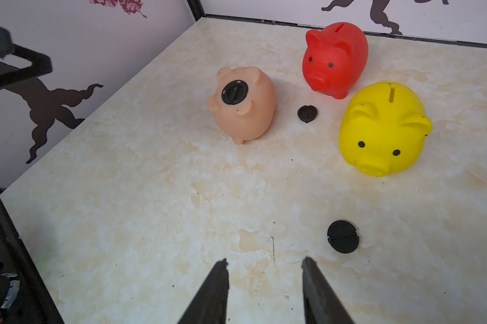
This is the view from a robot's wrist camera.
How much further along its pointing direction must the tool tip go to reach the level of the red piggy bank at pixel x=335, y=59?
The red piggy bank at pixel x=335, y=59 lies ahead of the gripper tips, along the gripper axis, by 29.4 cm.
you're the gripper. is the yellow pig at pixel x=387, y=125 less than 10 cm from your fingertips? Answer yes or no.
No
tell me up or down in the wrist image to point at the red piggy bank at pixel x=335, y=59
In image space, the end effector points at the red piggy bank at pixel x=335, y=59 after moving up.
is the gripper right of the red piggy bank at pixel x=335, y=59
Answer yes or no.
No
